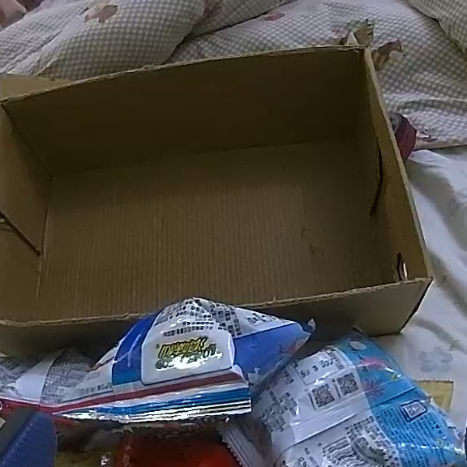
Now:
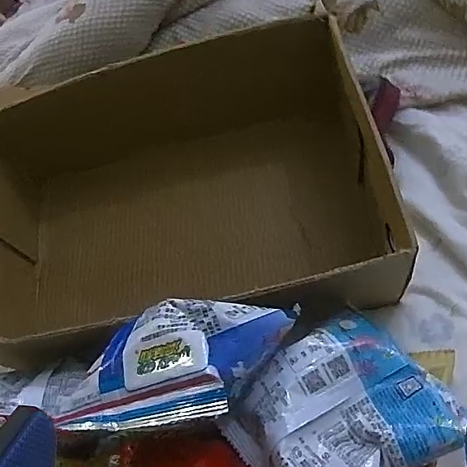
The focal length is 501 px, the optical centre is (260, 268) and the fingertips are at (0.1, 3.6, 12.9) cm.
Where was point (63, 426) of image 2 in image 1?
[68, 414]
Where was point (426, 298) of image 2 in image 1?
[428, 331]
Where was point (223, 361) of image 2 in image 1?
[244, 363]
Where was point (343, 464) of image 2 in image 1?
out of view
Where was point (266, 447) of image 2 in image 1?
[270, 456]
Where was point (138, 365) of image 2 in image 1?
[157, 359]
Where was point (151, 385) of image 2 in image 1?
[170, 380]
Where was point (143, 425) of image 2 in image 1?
[155, 420]
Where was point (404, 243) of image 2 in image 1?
[418, 272]
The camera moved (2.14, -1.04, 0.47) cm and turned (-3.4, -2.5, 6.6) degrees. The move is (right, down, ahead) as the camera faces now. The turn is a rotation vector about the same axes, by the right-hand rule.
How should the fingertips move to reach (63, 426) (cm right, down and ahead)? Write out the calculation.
In image 1: (68, 414)
Lens distortion: too large to triangulate
Depth ≈ 21.2 cm
Right of the camera ≈ -9.2 cm
Down from the camera ≈ 7.4 cm
From the fingertips = (right, down, depth) − fingertips = (-9.2, 7.4, 21.2) − (0.1, 3.6, 12.9) = (-9.3, 3.8, 8.3) cm
Between the fingers? no
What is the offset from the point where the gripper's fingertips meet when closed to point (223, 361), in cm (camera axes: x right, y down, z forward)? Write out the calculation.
In image 1: (244, 363)
Lens distortion: small
Corrected for the turn = (244, 363) rotated by (3.4, 2.5, -6.6) degrees = (275, 333)
Disparity in x = 275 − 223 = 52 px
Pixels from centre = 275 − 260 = 15 px
Depth = (focal length × move right − pixels from centre × move ahead) / disparity = (501 × 2.14 − 15 × 0.47) / 52 = (1072.14 − 7.05) / 52 = 1065.09 / 52 = 20.5 cm
Right of the camera = (x − centre x) × depth / focal length = (223 − 260) × 20.5 / 501 = -1.5 cm
Down from the camera = (y − centre y) × depth / focal length = (361 − 268) × 20.5 / 501 = 3.8 cm
From the fingertips = (right, down, depth) − fingertips = (-1.5, 3.8, 20.5) − (0.1, 3.6, 12.9) = (-1.6, 0.2, 7.6) cm
Between the fingers? no
